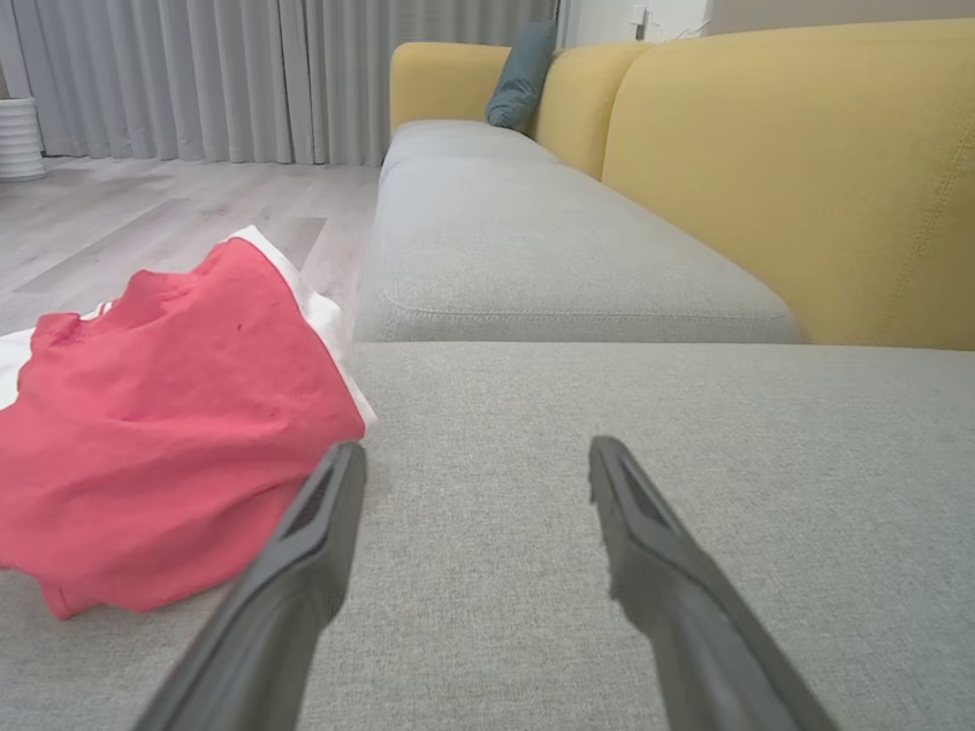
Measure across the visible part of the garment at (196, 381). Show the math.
True span ≈ 16.8 cm
Edges: (27, 573), (293, 273)
Span in the image = √((293 − 27)² + (573 − 273)²) = 401 px
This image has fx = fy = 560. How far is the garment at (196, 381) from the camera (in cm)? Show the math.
Depth = focal length × true span ÷ span in the image = 560 × 16.8 ÷ 401 = 23.5 cm
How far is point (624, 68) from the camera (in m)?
1.511
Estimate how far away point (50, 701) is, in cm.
19.7
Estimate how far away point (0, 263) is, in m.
1.675
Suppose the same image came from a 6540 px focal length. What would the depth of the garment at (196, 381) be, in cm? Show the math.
Depth = focal length × true span ÷ span in the image = 6540 × 16.8 ÷ 401 = 274.0 cm
